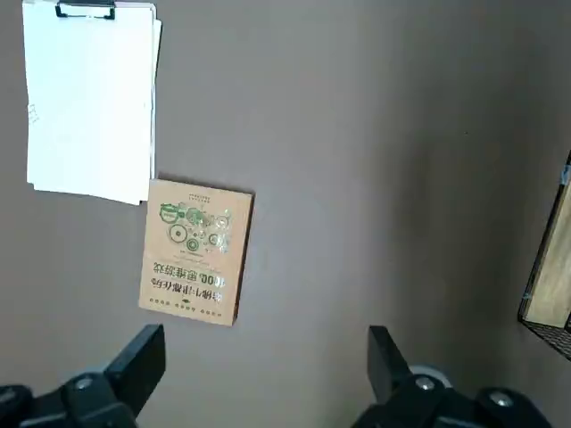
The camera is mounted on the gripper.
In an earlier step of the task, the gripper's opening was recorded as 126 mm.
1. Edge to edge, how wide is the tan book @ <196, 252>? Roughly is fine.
Roughly 174 mm.
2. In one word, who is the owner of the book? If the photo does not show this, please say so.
Unknown
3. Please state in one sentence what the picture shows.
The picture shows a robot's view of a grey-brown surface with a book, a clipboard with white paper, and part of a dark mesh-sided object.
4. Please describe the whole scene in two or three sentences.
A clipboard holding white paper and a tan book with gear drawings on its cover lie on a plain grey-brown surface. Part of a dark mesh-sided container with a light wooden-looking panel is visible at the right edge. Two black gripper parts extend into view from the bottom.
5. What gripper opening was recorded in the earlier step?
The recorded gripper opening was 126 mm.
